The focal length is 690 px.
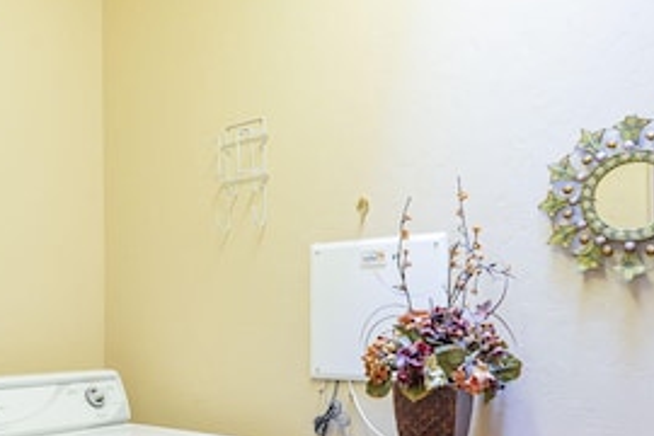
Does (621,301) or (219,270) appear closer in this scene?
(621,301)

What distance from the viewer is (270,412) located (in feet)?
7.08

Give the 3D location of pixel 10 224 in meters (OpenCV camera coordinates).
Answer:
(-1.10, 0.01, 2.28)

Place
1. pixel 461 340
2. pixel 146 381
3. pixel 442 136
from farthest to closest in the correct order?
pixel 146 381 > pixel 442 136 > pixel 461 340

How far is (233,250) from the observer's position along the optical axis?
91.1 inches

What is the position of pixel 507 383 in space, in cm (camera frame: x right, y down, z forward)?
(43, 42, 182)

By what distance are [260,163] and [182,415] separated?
90cm

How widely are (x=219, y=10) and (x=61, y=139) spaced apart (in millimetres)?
726

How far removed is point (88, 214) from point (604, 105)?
1717mm

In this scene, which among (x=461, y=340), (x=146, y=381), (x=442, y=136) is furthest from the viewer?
(x=146, y=381)

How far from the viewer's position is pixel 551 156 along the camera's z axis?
188 centimetres

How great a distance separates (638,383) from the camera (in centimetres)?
171

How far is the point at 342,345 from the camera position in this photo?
6.68 feet

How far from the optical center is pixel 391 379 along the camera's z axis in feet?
5.44

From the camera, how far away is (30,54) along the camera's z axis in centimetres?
245

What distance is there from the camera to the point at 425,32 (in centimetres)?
209

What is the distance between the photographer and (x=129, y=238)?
8.46 ft

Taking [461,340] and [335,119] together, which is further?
[335,119]

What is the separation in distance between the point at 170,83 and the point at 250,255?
73 cm

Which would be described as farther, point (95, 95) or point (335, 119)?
point (95, 95)

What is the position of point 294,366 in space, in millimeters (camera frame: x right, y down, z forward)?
(-104, 458, 2131)

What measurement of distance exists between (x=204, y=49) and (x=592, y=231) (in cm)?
138

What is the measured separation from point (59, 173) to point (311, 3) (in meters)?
1.05
